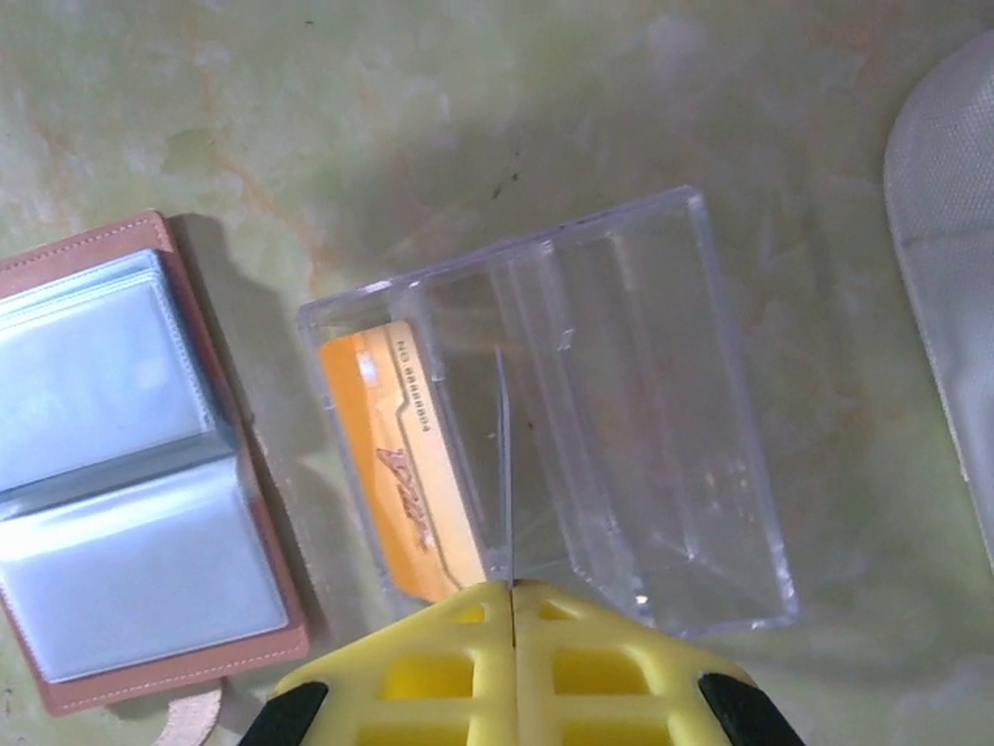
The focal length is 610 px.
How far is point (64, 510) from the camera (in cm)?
20.5
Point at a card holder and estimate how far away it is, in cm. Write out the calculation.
Pixel: (146, 583)
Edge pixels: (35, 252), (178, 686)
Apparent size = sqrt((178 - 35)^2 + (686 - 252)^2) = 457 px
True size: about 15.8 cm
Distance from the camera = focal length * true size / apparent size = 610 * 15.8 / 457 = 21.1 cm
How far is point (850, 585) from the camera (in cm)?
20.2
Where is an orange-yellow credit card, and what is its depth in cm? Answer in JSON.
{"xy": [375, 372], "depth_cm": 16.8}
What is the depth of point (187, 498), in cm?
20.1
